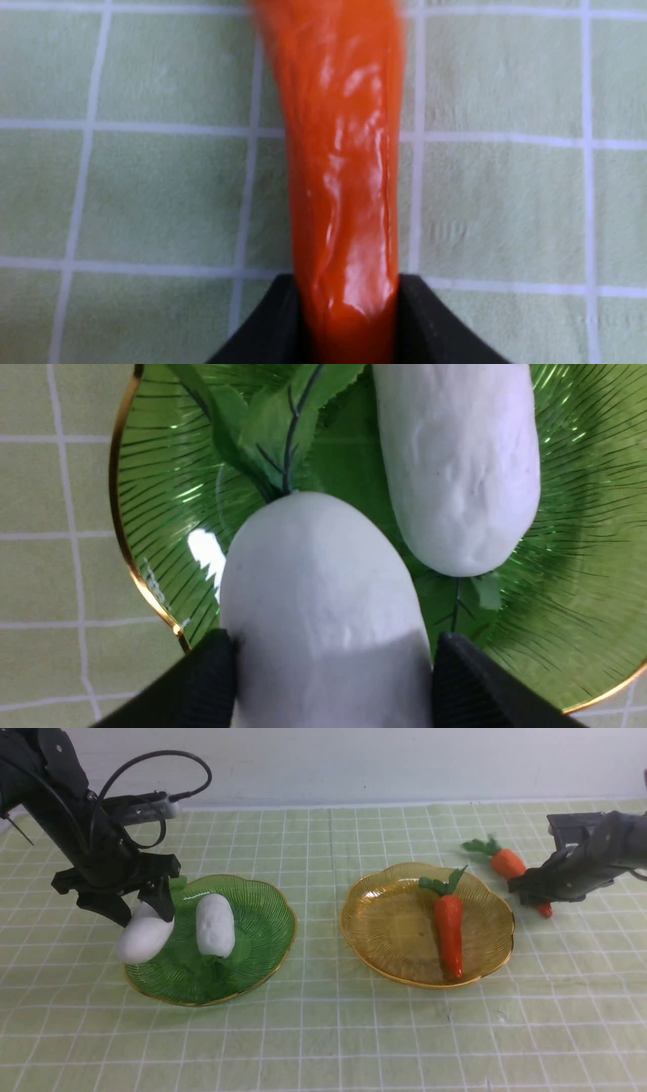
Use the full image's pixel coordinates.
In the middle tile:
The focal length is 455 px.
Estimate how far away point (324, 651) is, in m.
0.097
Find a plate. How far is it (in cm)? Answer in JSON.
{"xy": [581, 566], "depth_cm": 23.1}
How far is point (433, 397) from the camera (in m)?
0.160
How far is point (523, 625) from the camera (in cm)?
23.2
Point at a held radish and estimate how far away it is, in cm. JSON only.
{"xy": [323, 592], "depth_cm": 10.1}
